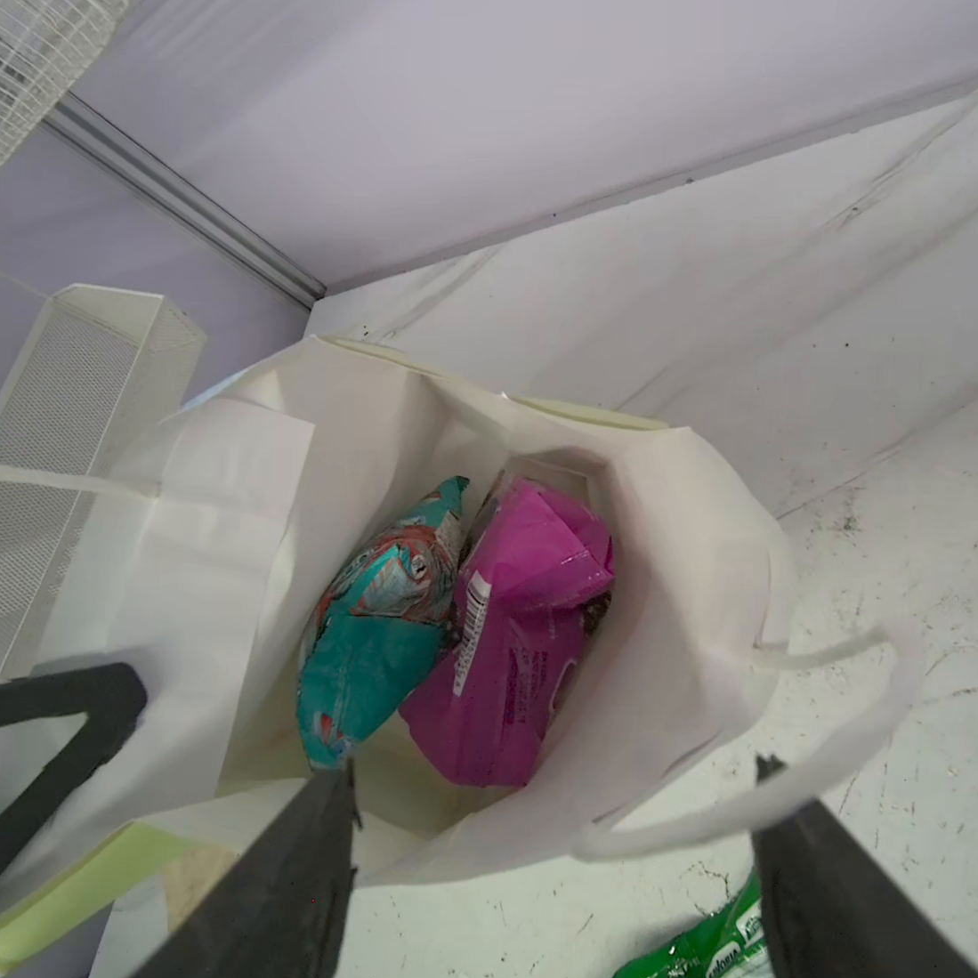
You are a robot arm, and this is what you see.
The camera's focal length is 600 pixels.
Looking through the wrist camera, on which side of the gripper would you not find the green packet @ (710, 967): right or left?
left
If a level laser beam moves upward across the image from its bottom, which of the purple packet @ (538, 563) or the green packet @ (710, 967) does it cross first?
the green packet
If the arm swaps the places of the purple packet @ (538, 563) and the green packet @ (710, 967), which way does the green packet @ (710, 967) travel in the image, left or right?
left
